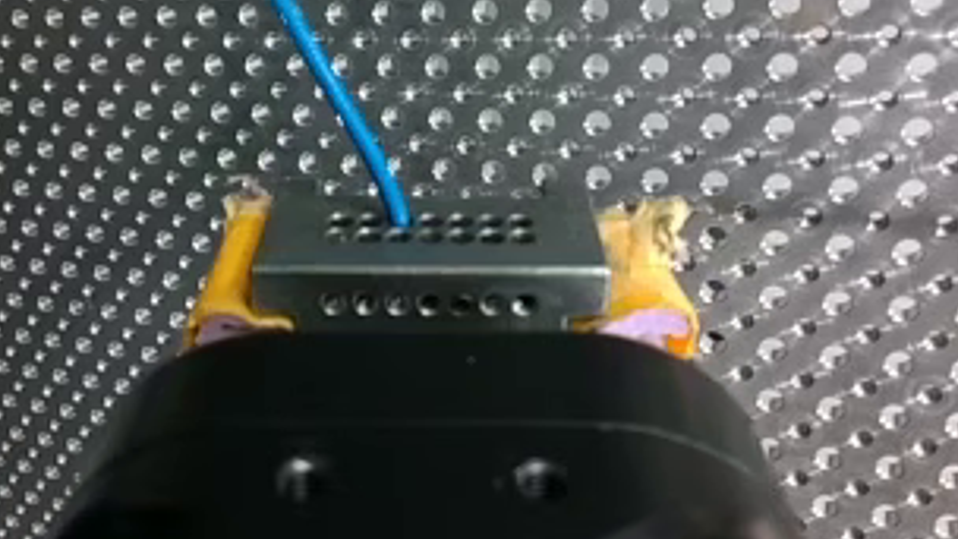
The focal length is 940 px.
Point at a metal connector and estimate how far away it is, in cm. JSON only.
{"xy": [423, 244], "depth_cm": 11.7}
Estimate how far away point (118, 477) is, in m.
0.07
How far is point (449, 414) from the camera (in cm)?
7.8
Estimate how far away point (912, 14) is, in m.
0.29
